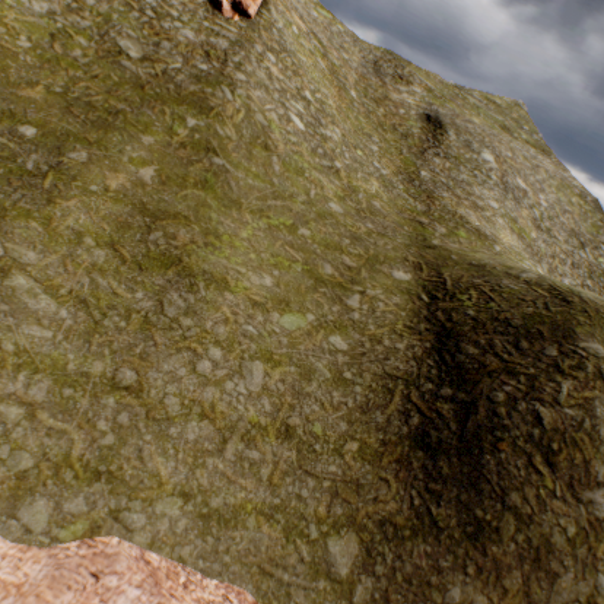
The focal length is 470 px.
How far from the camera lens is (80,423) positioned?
52.4 ft

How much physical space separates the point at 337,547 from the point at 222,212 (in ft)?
55.1

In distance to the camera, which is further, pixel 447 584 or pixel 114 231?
pixel 114 231

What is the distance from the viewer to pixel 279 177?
29.6m

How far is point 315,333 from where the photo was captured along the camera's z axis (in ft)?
73.6

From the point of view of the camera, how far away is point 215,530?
1595cm

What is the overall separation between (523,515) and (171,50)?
33353 mm

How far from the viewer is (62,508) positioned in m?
14.4

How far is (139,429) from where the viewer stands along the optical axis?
16631 mm

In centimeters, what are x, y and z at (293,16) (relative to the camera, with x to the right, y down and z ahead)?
(-78, -2761, 4536)

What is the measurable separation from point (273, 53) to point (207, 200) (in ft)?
62.6

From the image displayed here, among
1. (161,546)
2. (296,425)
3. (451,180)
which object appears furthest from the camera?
(451,180)

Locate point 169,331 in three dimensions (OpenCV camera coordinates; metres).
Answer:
(-5.46, 1.23, 19.31)

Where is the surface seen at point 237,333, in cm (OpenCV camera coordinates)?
(-287, 138, 2063)

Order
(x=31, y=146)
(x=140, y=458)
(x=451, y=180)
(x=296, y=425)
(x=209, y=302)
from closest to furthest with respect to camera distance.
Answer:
1. (x=140, y=458)
2. (x=296, y=425)
3. (x=209, y=302)
4. (x=31, y=146)
5. (x=451, y=180)

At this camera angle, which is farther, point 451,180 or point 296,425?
point 451,180

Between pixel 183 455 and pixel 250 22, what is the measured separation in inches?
1366

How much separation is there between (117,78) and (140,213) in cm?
1115

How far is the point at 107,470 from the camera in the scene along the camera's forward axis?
15.4m

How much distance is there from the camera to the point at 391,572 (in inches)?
659

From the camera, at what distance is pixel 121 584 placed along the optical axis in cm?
1329

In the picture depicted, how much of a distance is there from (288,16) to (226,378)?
38.2 m

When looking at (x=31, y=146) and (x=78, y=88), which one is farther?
(x=78, y=88)
